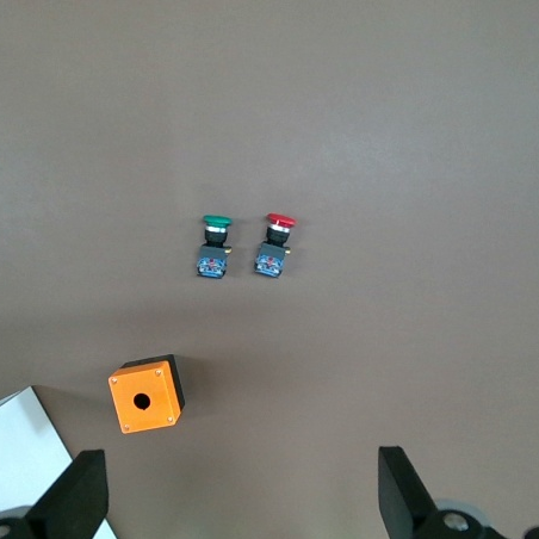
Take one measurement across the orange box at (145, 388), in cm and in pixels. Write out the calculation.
Real span ≈ 8.8 cm
Endpoints: (139, 361), (155, 427)
Apparent span = √((155 - 139)² + (427 - 361)²) = 68 px
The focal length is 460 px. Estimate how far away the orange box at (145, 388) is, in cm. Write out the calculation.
Distance = focal length · real span / apparent span = 460 · 8.8 / 68 = 59.5 cm
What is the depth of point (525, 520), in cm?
66.6
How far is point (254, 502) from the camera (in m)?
0.673
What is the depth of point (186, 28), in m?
0.574
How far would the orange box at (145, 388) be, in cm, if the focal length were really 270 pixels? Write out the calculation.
Distance = focal length · real span / apparent span = 270 · 8.8 / 68 = 34.9 cm
